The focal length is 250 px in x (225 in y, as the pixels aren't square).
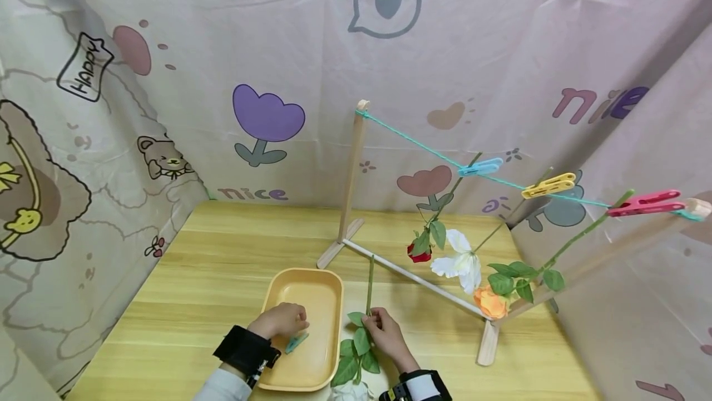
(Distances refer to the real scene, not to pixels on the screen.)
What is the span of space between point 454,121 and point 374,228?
0.43m

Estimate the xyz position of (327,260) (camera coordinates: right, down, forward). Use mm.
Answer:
(-67, 174, 674)

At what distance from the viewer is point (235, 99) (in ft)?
1.64

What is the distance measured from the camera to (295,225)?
77.3 cm

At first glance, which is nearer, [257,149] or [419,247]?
[419,247]

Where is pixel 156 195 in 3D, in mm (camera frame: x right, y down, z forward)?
(-481, -15, 627)

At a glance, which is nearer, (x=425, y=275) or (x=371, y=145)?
(x=371, y=145)

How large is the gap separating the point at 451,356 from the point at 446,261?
0.24 m

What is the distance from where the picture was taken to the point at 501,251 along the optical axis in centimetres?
75.0

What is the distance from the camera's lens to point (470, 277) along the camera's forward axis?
46.7 centimetres

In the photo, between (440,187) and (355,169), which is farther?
(440,187)

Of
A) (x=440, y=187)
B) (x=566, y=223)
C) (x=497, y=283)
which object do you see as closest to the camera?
(x=497, y=283)

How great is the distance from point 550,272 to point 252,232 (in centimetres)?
69.1

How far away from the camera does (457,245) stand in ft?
1.67

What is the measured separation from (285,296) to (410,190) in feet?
1.48

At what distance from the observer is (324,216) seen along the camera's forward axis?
0.82 metres

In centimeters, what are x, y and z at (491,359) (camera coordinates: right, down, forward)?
(29.0, 36.6, 53.0)

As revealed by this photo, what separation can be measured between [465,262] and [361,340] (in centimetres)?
26.5

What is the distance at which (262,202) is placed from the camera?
83.4 centimetres

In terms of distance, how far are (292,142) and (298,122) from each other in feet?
0.20

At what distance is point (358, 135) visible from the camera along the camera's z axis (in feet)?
1.39

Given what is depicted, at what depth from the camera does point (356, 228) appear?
773mm

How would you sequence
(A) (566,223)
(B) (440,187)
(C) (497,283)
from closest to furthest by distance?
1. (C) (497,283)
2. (A) (566,223)
3. (B) (440,187)
